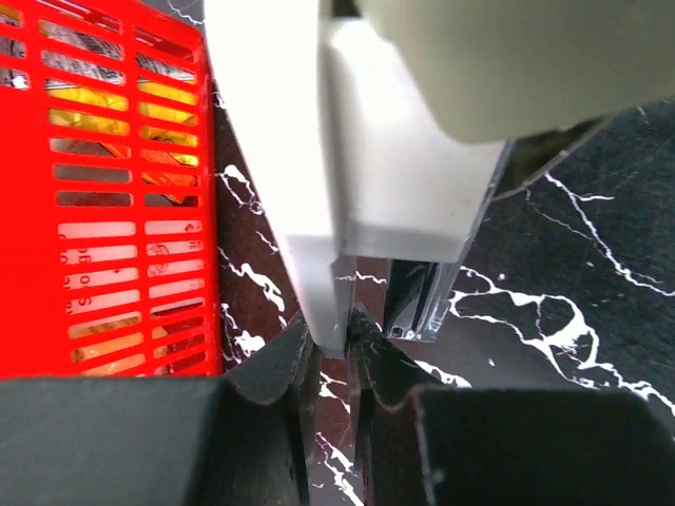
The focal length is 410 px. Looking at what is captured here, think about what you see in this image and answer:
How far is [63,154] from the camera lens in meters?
0.226

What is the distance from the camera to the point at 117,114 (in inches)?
9.66

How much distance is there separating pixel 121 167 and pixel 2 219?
0.068 meters

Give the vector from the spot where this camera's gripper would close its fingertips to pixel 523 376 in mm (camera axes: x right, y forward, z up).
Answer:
(80, 24, -32)

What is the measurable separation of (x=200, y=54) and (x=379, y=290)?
21.0cm

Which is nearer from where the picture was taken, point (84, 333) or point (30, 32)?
point (30, 32)

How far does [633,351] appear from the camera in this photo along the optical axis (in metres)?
0.145

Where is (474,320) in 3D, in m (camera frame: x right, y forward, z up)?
(0.061, 0.186, -0.029)

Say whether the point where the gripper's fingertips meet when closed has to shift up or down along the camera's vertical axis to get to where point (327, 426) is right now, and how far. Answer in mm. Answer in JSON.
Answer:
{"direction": "down", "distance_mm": 89}

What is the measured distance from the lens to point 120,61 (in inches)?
9.58

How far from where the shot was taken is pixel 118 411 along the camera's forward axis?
0.032m

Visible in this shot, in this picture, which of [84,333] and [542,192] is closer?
[542,192]

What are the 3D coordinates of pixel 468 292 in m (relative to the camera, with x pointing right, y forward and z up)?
(0.059, 0.186, -0.016)

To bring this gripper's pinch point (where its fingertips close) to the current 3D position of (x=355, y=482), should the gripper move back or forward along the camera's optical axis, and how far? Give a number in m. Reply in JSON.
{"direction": "forward", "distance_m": 0.101}

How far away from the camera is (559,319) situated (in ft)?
0.527

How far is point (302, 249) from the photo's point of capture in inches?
2.65

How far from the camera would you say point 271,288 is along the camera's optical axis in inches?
11.22

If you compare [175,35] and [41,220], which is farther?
[175,35]

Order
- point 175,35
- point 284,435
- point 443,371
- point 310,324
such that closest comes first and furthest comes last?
point 284,435, point 310,324, point 443,371, point 175,35

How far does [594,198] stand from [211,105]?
0.845ft

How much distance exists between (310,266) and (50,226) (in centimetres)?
21.7

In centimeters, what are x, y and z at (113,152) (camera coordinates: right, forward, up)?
(-13.8, 25.0, 6.4)

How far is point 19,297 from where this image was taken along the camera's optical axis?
21.6cm

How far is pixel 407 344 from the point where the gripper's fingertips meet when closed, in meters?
0.077

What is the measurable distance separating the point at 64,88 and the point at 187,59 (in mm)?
87

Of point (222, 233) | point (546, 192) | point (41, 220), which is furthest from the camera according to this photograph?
point (222, 233)

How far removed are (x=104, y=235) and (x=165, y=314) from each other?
0.070 metres
